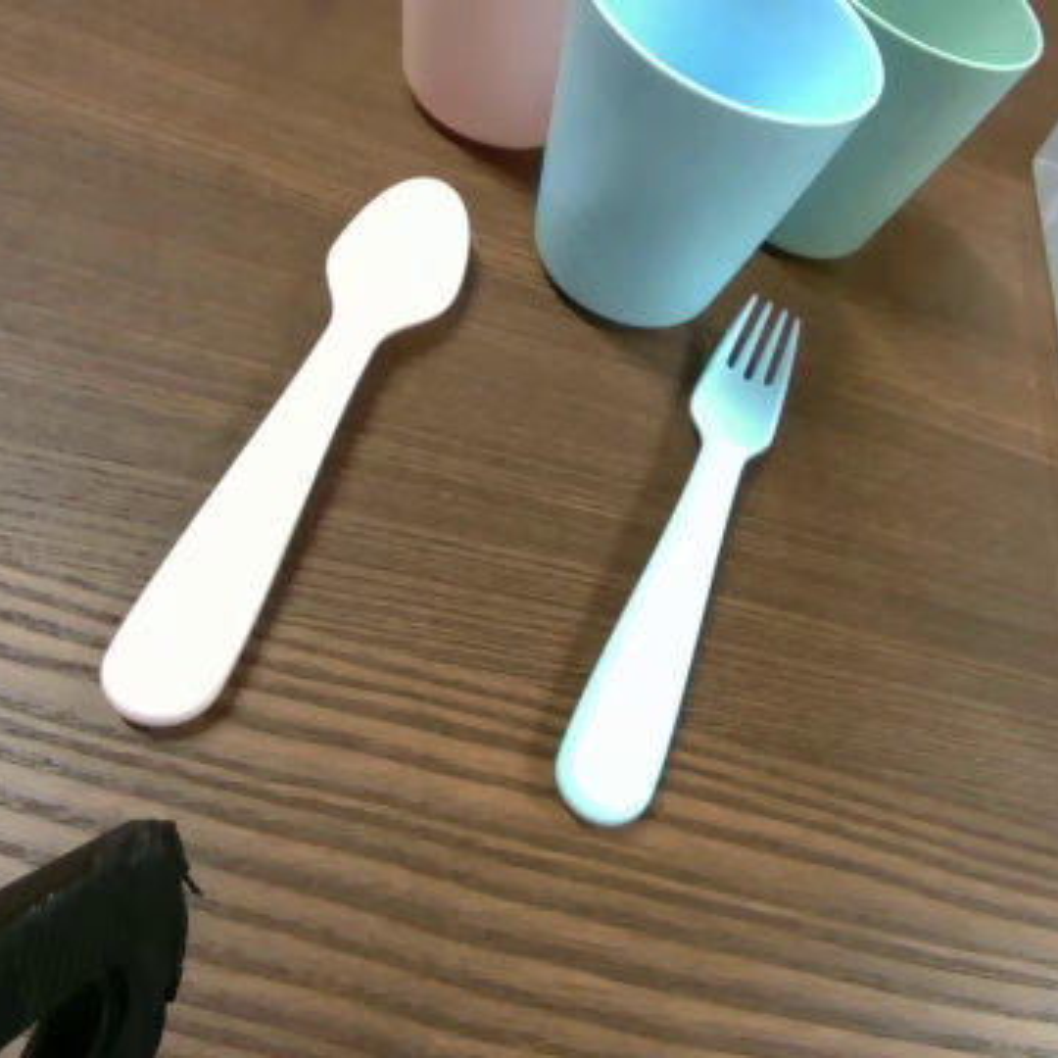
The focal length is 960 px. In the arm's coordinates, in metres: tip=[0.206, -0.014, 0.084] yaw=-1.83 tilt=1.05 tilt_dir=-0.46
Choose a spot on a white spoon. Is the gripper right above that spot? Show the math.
White spoon: at (401, 248)
Where the gripper would land: (462, 984)
Offset right in the picture: about -0.037 m
Offset up in the picture: about 0.174 m
Picture right, in the arm's axes = (cos(yaw), sin(yaw)) = (cos(-1.83), sin(-1.83)) = (-0.256, -0.967)
Picture up, in the arm's axes = (-sin(yaw), cos(yaw)) = (0.967, -0.256)
Move = offset right * picture right + offset up * picture up = -0.037 * (-0.256, -0.967) + 0.174 * (0.967, -0.256) = (0.178, -0.009) m
New position = tip + move = (0.206, -0.014) + (0.178, -0.009) = (0.384, -0.023) m
Distance to move = sqrt(0.178^2 + (-0.009)^2) = 0.178 m
Lined up (within 0.02 m)? 0.178 >= 0.02, so no
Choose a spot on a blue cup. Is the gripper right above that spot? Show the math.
Blue cup: at (727, 127)
Where the gripper would land: (462, 984)
Offset right in the picture: about 0.025 m
Offset up in the picture: about 0.159 m
Picture right, in the arm's axes = (cos(yaw), sin(yaw)) = (cos(-1.83), sin(-1.83)) = (-0.256, -0.967)
Picture up, in the arm's axes = (-sin(yaw), cos(yaw)) = (0.967, -0.256)
Move = offset right * picture right + offset up * picture up = 0.025 * (-0.256, -0.967) + 0.159 * (0.967, -0.256) = (0.147, -0.065) m
New position = tip + move = (0.206, -0.014) + (0.147, -0.065) = (0.353, -0.079) m
Distance to move = sqrt(0.147^2 + (-0.065)^2) = 0.161 m
Lined up (within 0.02 m)? 0.161 >= 0.02, so no
